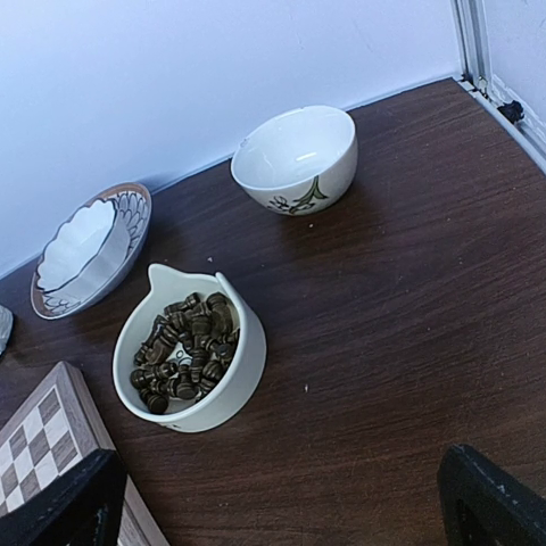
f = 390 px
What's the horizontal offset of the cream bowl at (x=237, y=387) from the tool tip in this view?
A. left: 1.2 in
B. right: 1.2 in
A
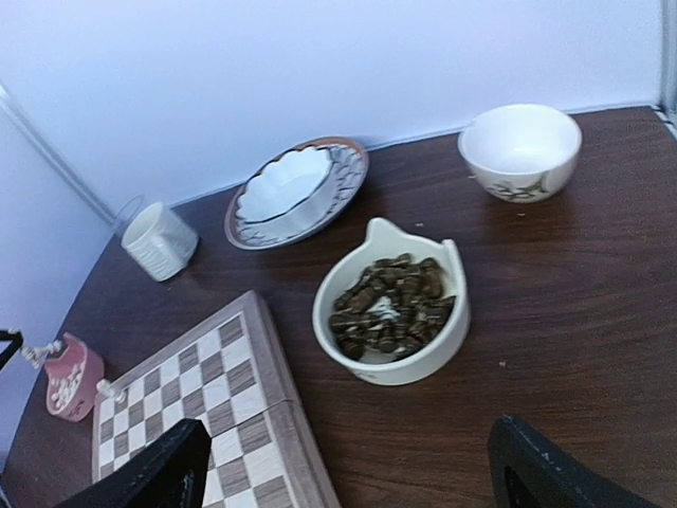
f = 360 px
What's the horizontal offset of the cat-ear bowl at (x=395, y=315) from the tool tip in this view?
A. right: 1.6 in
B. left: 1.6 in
A
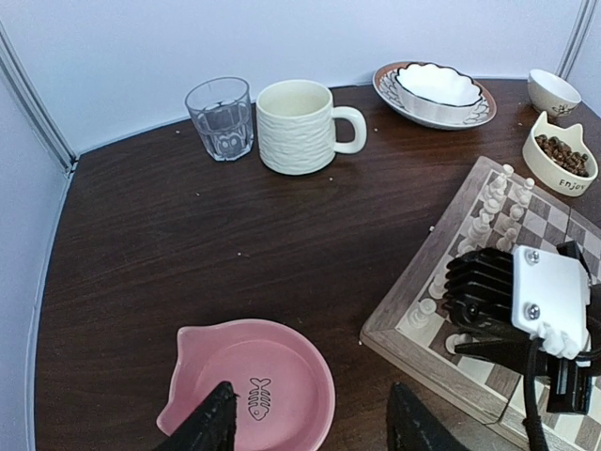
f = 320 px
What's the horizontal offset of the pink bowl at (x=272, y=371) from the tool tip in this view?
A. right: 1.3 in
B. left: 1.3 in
B
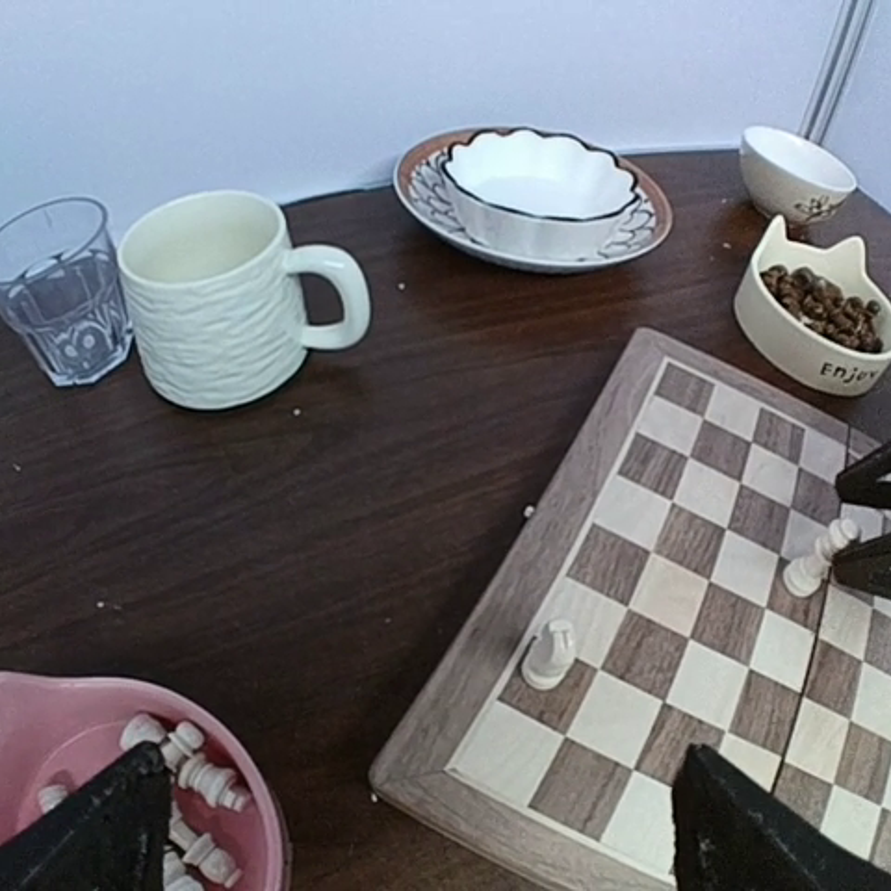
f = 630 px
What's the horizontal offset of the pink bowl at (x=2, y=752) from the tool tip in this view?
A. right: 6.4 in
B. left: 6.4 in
B
